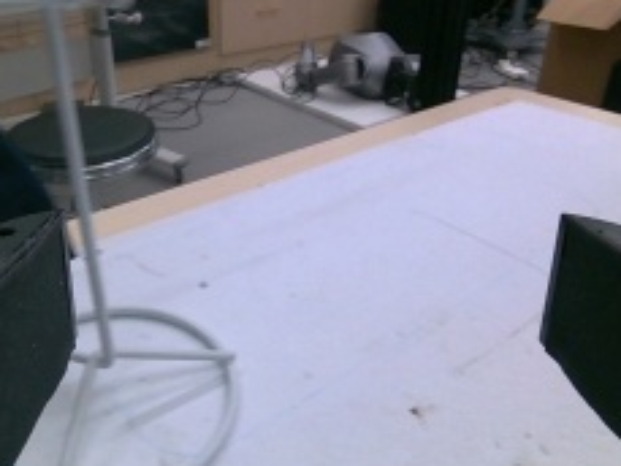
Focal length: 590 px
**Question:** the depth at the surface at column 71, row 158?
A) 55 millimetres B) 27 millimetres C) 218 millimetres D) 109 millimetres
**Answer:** C)

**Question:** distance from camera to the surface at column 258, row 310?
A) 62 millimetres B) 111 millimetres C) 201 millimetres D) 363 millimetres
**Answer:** D)

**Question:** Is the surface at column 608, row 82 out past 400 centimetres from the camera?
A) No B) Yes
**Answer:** A)

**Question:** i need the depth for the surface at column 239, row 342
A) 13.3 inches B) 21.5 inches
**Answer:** A)

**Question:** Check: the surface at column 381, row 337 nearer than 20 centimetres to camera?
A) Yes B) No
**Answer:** B)

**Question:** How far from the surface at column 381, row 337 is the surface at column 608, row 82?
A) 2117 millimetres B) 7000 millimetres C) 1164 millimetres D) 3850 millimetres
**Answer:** A)

